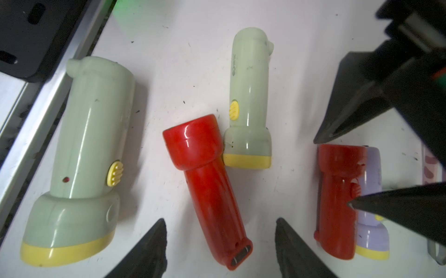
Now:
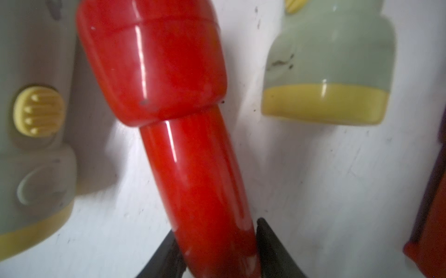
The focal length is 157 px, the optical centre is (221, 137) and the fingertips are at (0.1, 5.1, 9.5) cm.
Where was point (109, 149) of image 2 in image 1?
[133, 191]
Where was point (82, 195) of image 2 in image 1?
[119, 221]
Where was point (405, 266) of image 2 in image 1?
[317, 246]
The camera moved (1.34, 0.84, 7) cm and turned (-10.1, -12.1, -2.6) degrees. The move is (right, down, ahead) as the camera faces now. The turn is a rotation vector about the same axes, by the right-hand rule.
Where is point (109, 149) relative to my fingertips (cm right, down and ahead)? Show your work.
Match in image 1: (133, 191)
Lens distortion: small
Corrected for the turn = (133, 191) rotated by (10.1, 12.1, 2.6) degrees = (174, 155)
Parallax in x = 174 - 109 = 65 px
Pixels from centre = 174 - 221 = -47 px
Depth = (focal length × move right - pixels from centre × move ahead) / parallax = (157 × 1.34 - (-47) × 7) / 65 = (210.38 - (-329)) / 65 = 539.38 / 65 = 8.3 cm
Right of the camera = (x - centre x) × depth / focal length = (109 - 221) × 8.3 / 157 = -5.9 cm
Down from the camera = (y - centre y) × depth / focal length = (149 - 137) × 8.3 / 157 = 0.6 cm
Offset = (right, down, depth) - fingertips = (-5.9, 0.6, 8.3) - (0.1, 5.1, 9.5) = (-6.0, -4.5, -1.2) cm
Between the fingers? no
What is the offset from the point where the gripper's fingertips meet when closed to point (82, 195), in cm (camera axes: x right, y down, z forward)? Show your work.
Match in image 1: (119, 221)
Lens distortion: small
Corrected for the turn = (119, 221) rotated by (10.1, 12.1, 2.6) degrees = (163, 179)
Parallax in x = 163 - 82 = 81 px
Pixels from centre = 163 - 221 = -58 px
Depth = (focal length × move right - pixels from centre × move ahead) / parallax = (157 × 1.34 - (-58) × 7) / 81 = (210.38 - (-406)) / 81 = 616.38 / 81 = 7.6 cm
Right of the camera = (x - centre x) × depth / focal length = (82 - 221) × 7.6 / 157 = -6.7 cm
Down from the camera = (y - centre y) × depth / focal length = (195 - 137) × 7.6 / 157 = 2.8 cm
Offset = (right, down, depth) - fingertips = (-6.7, 2.8, 7.6) - (0.1, 5.1, 9.5) = (-6.8, -2.3, -1.9) cm
Between the fingers? no
